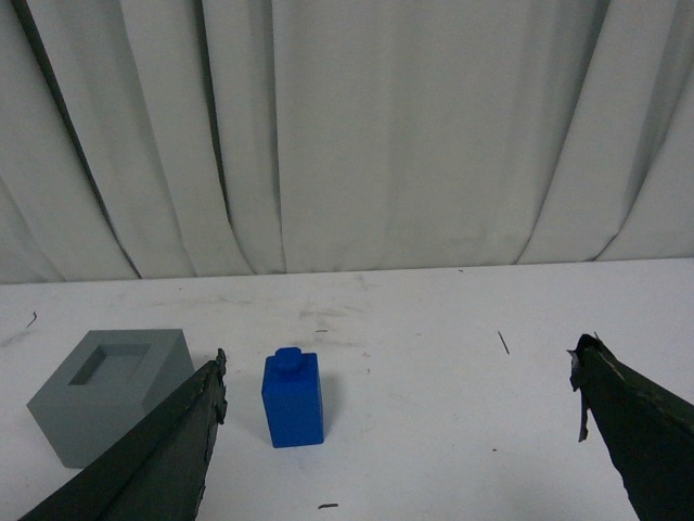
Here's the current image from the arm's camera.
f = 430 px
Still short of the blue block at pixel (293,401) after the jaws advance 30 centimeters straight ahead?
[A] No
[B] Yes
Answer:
A
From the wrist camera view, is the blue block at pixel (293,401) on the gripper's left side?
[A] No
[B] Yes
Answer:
B
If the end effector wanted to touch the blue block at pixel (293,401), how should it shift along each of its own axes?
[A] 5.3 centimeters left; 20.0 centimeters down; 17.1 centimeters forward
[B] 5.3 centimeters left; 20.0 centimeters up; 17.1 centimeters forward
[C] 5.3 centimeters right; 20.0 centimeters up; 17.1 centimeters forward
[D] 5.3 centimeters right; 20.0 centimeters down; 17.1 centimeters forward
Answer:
A
